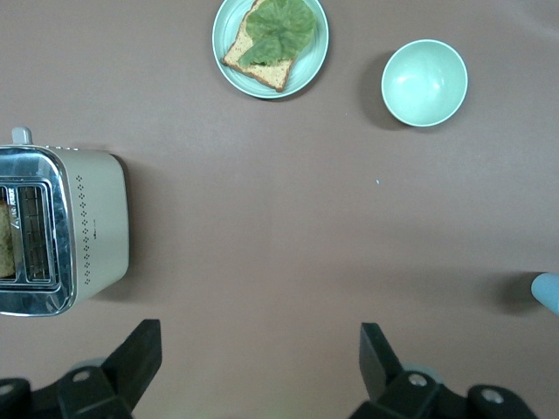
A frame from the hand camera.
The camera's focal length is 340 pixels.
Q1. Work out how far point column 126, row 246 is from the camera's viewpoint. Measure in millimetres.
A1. roughly 629 millimetres

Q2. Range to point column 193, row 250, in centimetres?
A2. roughly 65.2 centimetres

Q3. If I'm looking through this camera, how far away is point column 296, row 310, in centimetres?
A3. roughly 65.3 centimetres

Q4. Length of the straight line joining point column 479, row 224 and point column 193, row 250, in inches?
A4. roughly 21.0 inches

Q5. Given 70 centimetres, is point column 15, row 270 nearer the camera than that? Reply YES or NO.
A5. YES

